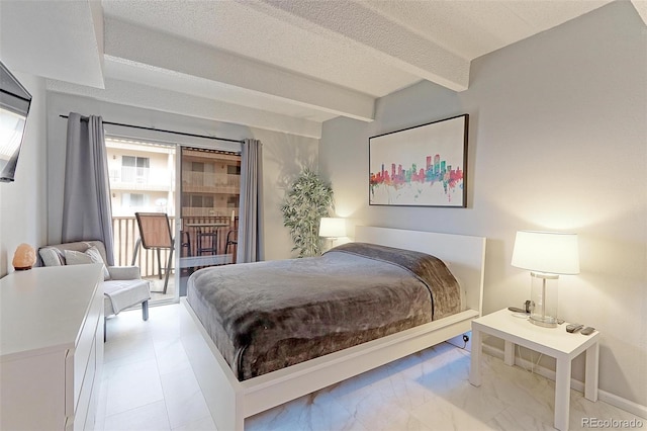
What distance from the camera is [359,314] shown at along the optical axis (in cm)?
200

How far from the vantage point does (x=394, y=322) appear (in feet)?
7.13

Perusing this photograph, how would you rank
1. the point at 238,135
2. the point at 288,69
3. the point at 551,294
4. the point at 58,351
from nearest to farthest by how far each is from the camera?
the point at 58,351 → the point at 551,294 → the point at 288,69 → the point at 238,135

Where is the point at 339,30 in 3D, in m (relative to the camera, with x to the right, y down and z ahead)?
(0.10, -1.24, 2.01)

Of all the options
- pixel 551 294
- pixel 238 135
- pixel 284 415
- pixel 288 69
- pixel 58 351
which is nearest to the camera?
pixel 58 351

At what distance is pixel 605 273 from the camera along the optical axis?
2.05 m

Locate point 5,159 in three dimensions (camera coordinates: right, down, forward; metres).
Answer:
(-1.73, -0.31, 1.63)

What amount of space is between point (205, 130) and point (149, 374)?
2956 millimetres

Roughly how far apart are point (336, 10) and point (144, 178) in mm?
5112

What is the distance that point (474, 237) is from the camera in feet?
9.09

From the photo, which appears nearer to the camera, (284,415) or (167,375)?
(284,415)

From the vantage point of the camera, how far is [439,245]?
9.91 feet

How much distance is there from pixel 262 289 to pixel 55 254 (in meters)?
2.01

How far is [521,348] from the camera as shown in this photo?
249cm

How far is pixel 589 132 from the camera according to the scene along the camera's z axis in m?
2.13

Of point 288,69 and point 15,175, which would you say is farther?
point 288,69

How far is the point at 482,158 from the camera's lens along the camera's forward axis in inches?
109

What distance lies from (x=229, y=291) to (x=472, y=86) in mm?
2793

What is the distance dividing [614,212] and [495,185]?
82cm

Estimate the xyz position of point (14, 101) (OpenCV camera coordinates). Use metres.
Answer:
(-1.72, -0.63, 1.67)

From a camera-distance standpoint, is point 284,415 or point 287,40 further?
point 287,40

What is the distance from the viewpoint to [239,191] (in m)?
4.35

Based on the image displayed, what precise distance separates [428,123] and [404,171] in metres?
0.56
